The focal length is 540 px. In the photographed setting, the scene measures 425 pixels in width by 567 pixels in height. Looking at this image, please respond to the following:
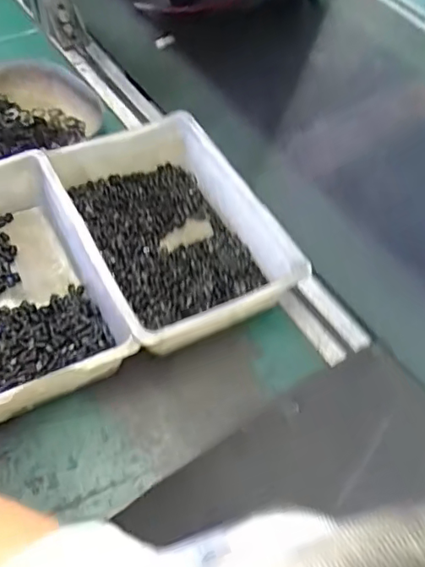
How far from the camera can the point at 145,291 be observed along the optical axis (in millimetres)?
411

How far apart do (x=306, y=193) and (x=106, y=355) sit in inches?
10.03

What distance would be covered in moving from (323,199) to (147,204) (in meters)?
0.16

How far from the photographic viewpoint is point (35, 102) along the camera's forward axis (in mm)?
551

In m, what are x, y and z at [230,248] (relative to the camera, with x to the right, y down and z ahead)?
(0.015, -0.030, 0.450)

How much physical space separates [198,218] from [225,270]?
7.2cm

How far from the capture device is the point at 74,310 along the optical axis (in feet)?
1.35

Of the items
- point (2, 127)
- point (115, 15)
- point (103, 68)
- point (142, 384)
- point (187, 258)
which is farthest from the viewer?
point (115, 15)

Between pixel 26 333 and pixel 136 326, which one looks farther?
pixel 26 333

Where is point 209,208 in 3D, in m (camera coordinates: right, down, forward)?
(-0.002, -0.067, 0.483)

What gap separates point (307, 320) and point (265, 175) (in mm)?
156

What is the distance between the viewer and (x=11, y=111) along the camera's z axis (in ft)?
1.77

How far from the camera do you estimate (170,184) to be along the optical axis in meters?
0.49

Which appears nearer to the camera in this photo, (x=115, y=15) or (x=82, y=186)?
(x=82, y=186)

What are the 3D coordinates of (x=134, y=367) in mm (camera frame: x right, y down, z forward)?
(-56, 61, 394)

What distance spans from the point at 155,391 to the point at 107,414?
0.04 meters

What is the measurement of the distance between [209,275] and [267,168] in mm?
144

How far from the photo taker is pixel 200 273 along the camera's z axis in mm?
431

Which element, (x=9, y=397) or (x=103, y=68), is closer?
(x=9, y=397)

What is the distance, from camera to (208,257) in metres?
0.44

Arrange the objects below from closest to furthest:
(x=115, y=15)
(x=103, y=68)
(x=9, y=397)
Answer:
(x=9, y=397) < (x=103, y=68) < (x=115, y=15)

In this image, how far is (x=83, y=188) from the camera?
0.48 m

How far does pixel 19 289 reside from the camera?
1.408 ft
